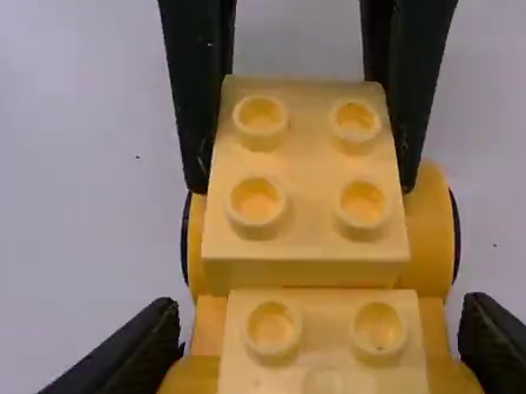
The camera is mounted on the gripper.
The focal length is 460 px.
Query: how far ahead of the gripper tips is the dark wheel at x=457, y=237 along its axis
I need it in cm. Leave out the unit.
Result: 1.5
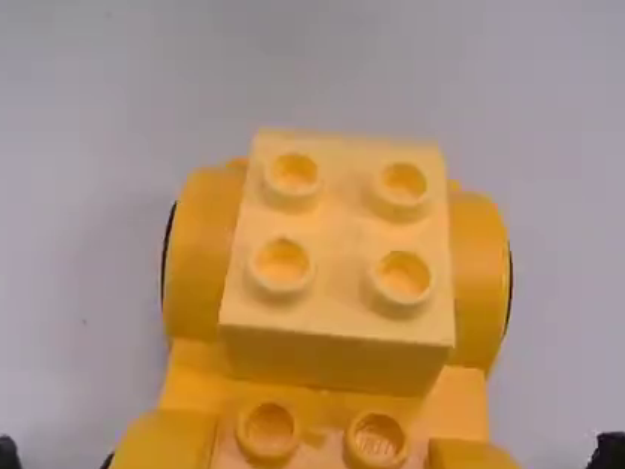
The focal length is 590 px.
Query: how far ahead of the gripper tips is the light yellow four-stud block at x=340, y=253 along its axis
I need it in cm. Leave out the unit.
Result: 0.9
